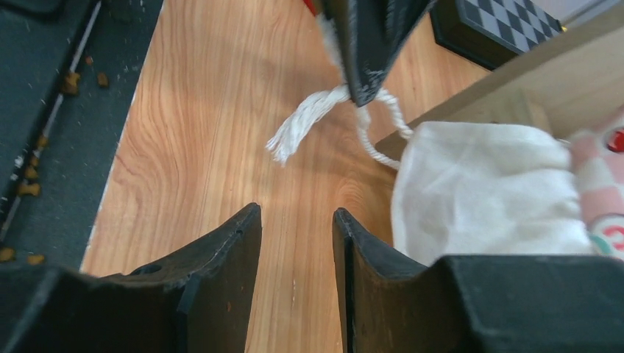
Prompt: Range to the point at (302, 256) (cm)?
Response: 21.5

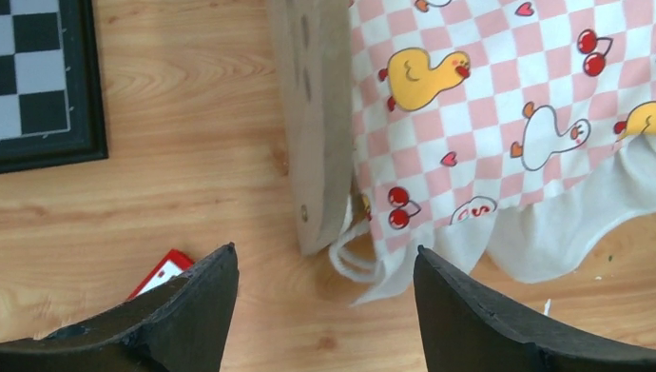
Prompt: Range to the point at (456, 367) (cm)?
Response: 9.7

